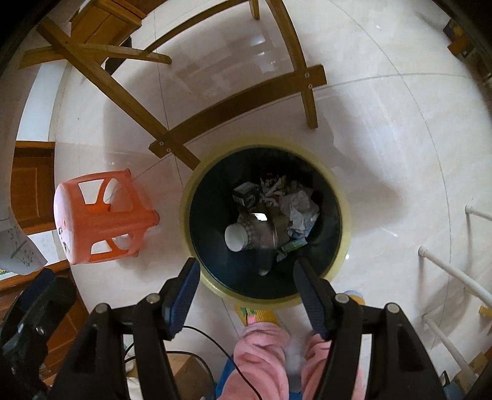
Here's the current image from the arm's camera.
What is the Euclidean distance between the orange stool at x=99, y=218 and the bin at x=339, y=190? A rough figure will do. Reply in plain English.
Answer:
That's roughly 22 in.
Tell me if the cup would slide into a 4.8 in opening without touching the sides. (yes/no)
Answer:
Yes
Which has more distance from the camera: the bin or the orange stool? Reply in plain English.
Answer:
It would be the orange stool.
